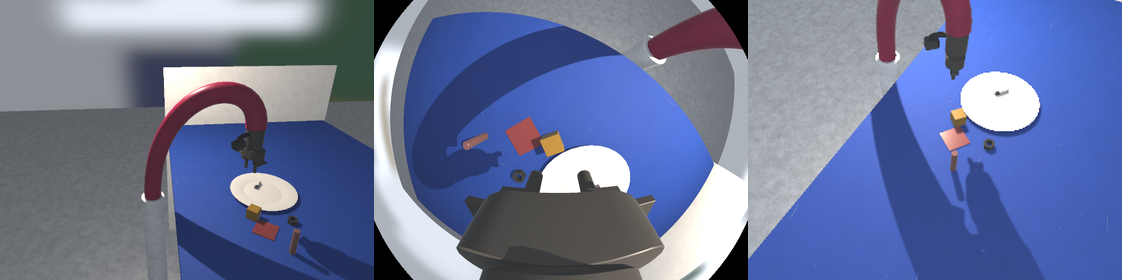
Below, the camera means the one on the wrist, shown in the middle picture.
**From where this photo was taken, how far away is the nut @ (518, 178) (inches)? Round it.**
13 in.

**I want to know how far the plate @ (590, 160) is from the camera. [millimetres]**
305 mm.

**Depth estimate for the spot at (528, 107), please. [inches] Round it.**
11 in.

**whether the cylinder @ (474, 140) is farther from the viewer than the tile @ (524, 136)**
No.

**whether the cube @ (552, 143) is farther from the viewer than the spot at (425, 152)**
No.

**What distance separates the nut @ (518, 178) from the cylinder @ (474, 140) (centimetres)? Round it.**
15 cm.

